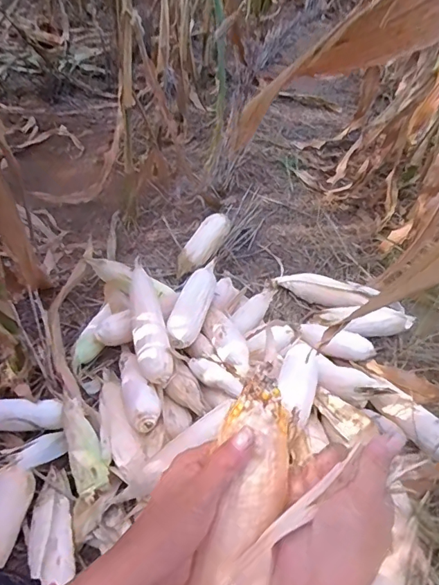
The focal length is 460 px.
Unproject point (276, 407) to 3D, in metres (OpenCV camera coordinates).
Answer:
(0.042, 0.085, 0.340)

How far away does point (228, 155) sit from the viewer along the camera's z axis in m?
1.448

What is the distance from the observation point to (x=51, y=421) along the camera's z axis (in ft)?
2.580

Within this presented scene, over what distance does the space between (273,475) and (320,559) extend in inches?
2.39

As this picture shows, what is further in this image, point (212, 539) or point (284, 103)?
point (284, 103)

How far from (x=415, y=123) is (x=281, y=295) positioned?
1.606 feet

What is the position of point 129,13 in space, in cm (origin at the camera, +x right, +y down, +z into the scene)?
(-18.7, -58.2, 94.4)

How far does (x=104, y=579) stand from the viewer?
301mm

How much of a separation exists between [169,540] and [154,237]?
39.46 inches

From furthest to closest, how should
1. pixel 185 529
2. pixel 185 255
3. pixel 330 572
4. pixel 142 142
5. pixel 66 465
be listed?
1. pixel 142 142
2. pixel 185 255
3. pixel 66 465
4. pixel 185 529
5. pixel 330 572

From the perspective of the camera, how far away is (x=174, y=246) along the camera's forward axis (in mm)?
1194

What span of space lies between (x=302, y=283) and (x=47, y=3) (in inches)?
75.40

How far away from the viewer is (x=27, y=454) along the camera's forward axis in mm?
732

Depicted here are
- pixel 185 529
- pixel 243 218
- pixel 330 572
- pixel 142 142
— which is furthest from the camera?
pixel 142 142

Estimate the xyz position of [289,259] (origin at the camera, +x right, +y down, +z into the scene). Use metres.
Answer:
(0.189, -0.088, 1.224)

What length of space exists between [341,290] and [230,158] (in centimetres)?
60.5

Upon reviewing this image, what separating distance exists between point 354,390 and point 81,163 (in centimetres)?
110.7

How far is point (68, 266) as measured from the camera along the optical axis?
1137mm

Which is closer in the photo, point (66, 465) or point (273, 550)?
point (273, 550)

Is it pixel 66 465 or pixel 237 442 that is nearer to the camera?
pixel 237 442

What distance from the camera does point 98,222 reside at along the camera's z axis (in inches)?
47.67

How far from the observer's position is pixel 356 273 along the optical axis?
1195 mm

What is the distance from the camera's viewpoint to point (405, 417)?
2.788 ft
